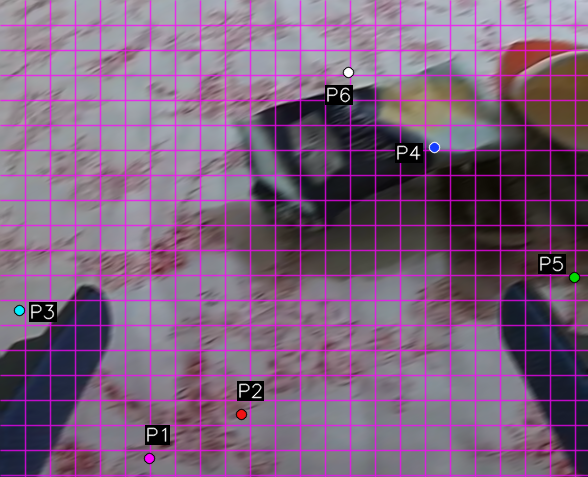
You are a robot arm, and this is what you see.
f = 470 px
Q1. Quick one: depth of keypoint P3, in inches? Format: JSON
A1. {"value_in": 6.8}

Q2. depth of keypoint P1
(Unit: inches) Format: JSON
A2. {"value_in": 5.6}

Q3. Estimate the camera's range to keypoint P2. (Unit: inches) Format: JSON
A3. {"value_in": 5.9}

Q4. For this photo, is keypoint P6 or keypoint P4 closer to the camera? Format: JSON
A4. {"value": "keypoint P4"}

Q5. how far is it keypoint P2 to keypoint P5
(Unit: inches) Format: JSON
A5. {"value_in": 5.4}

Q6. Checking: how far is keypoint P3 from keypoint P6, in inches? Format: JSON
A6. {"value_in": 8.2}

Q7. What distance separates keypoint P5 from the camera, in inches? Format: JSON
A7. {"value_in": 6.7}

